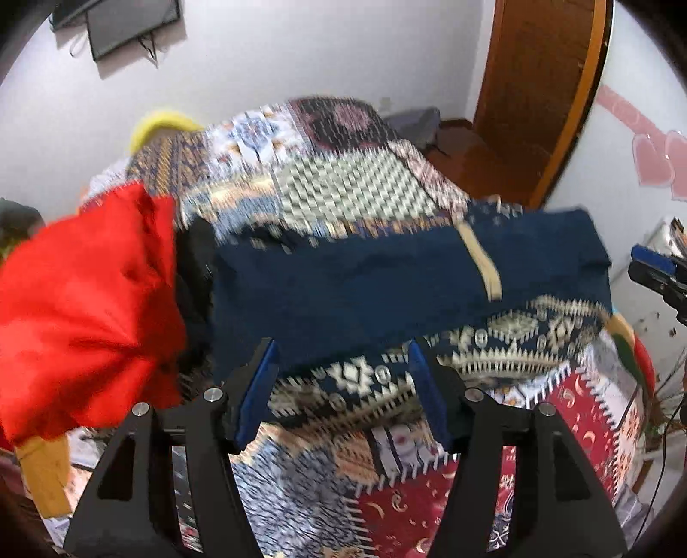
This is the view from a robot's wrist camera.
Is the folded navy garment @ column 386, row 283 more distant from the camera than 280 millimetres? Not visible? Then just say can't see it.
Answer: Nope.
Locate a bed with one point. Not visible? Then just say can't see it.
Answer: column 352, row 189
